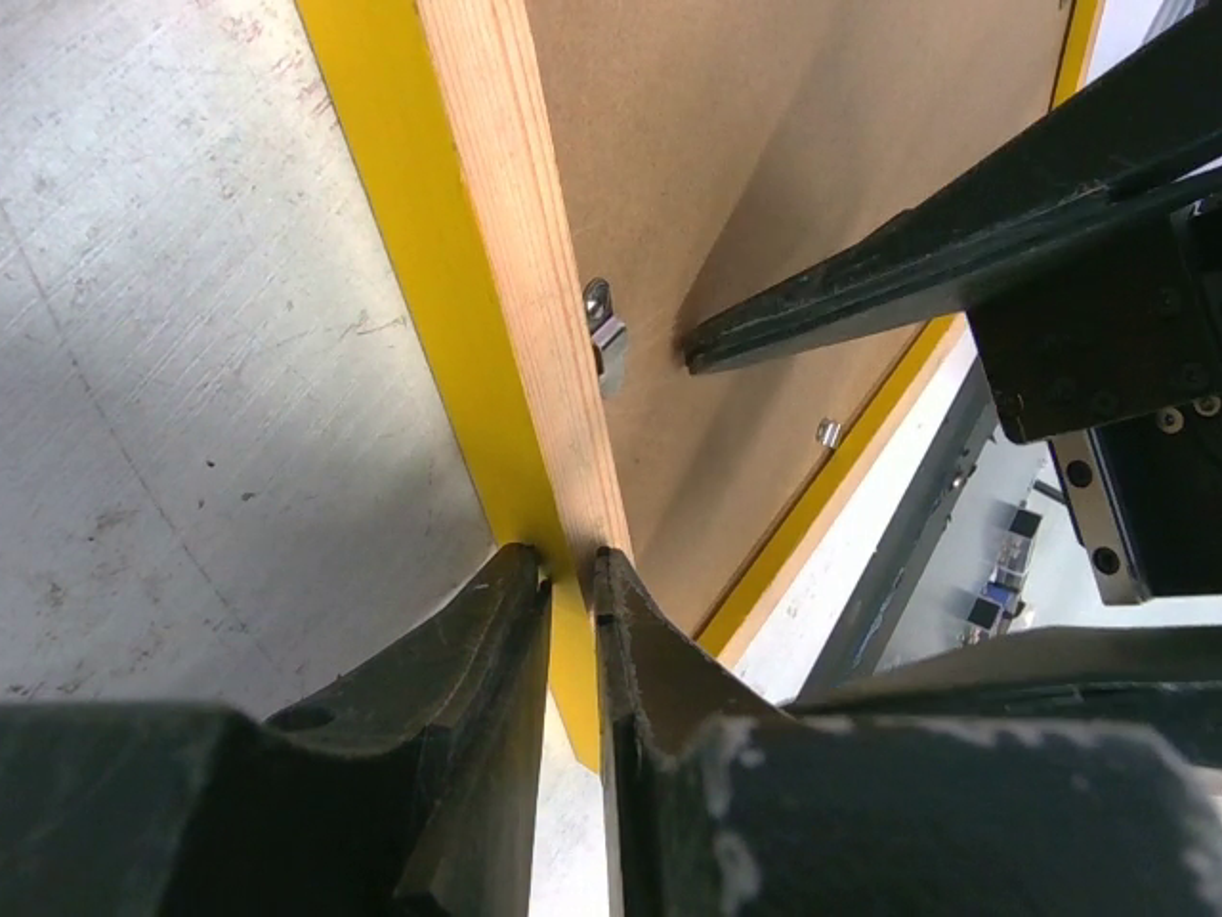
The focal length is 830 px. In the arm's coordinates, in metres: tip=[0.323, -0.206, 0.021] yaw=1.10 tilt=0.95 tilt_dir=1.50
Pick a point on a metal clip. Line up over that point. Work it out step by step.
Metal clip: pixel (611, 325)
Going straight down, the gripper lands at: (564, 562)
Gap right in the picture: about 0.020 m
Gap up in the picture: about 0.037 m
Picture right, in the arm's axes = (cos(yaw), sin(yaw)) = (cos(1.10), sin(1.10)) = (0.454, 0.891)
Picture up, in the arm's axes = (-sin(yaw), cos(yaw)) = (-0.891, 0.454)
Move = gap right * picture right + gap up * picture up = 0.020 * (0.454, 0.891) + 0.037 * (-0.891, 0.454) = (-0.024, 0.035) m
Target = tip + move = (0.323, -0.206) + (-0.024, 0.035) = (0.299, -0.171) m
Length of the move = sqrt((-0.024)^2 + 0.035^2) = 0.042 m
Lined up before the move (within 0.02 m)? 0.042 >= 0.02, so no
